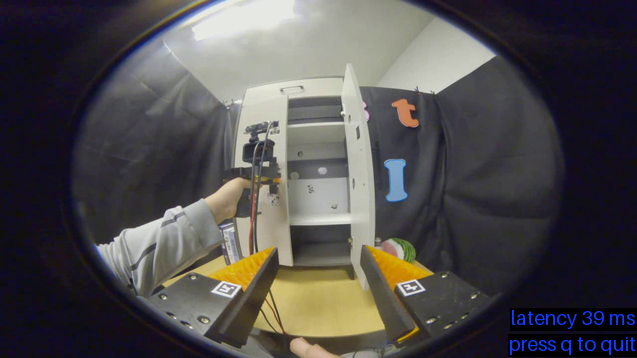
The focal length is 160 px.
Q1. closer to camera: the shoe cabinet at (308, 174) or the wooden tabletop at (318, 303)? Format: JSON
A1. {"answer": "wooden tabletop"}

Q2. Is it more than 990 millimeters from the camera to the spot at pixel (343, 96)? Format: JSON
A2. {"answer": false}

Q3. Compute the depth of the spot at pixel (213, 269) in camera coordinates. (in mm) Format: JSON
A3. {"answer_mm": 599}

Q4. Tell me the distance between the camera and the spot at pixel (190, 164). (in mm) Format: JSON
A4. {"answer_mm": 762}

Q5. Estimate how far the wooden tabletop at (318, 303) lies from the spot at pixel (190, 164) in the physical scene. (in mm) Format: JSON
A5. {"answer_mm": 1085}

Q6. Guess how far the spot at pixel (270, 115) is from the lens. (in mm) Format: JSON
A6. {"answer_mm": 644}

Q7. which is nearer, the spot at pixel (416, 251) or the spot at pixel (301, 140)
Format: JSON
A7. {"answer": "spot at pixel (301, 140)"}

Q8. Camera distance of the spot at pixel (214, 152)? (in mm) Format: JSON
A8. {"answer_mm": 984}

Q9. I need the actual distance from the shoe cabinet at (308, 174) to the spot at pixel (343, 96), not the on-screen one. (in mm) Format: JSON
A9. {"answer_mm": 521}

